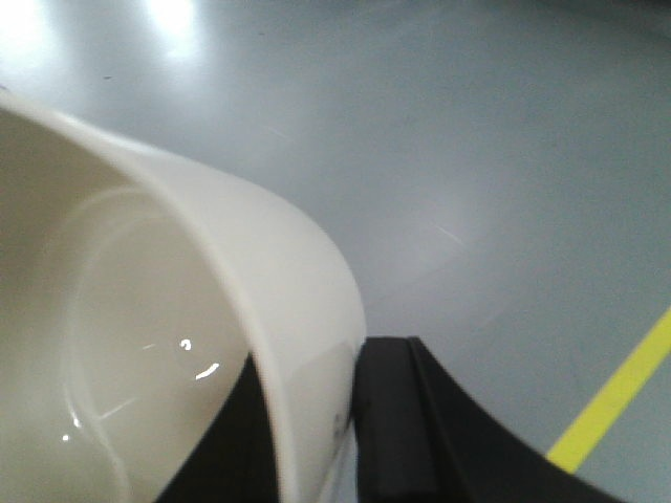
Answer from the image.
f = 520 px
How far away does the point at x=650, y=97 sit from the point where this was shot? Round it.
Maybe 179 cm.
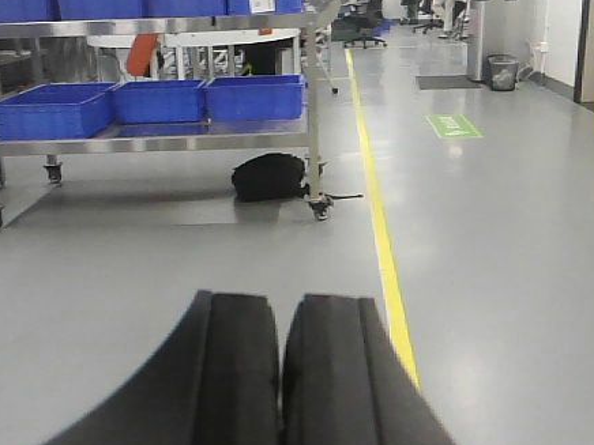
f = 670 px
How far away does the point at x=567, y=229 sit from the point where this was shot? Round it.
Maybe 275 cm.
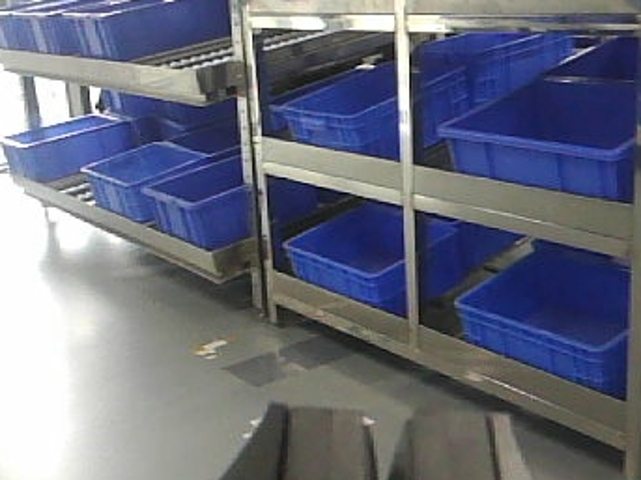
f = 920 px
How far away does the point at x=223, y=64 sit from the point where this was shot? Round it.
Maybe 249 cm.
